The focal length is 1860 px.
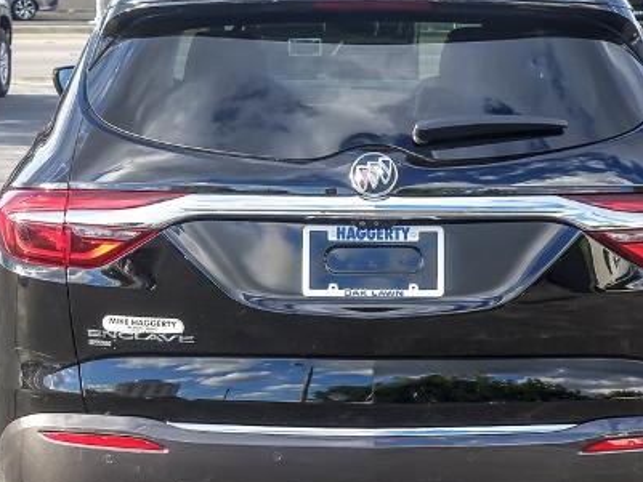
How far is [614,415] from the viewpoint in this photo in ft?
14.0

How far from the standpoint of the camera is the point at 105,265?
4305 millimetres

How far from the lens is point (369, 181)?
426cm

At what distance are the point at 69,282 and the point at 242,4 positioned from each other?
33.6 inches

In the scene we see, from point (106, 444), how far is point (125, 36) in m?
1.07

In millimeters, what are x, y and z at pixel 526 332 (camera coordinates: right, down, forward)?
(467, 208, 4223)

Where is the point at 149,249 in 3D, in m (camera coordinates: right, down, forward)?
(-0.39, 0.02, 4.28)

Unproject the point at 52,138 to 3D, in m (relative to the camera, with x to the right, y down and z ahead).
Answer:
(-0.67, -0.25, 4.62)

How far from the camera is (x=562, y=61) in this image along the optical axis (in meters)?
4.60

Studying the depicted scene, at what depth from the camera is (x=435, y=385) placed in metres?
4.21

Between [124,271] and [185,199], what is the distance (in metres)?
0.22

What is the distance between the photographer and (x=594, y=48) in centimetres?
466

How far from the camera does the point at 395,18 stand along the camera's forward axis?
4.64 metres

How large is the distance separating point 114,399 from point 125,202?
455 mm

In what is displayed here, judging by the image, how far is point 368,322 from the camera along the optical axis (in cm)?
421

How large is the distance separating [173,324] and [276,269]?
0.87 feet

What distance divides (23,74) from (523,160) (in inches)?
919

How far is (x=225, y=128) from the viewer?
443 cm
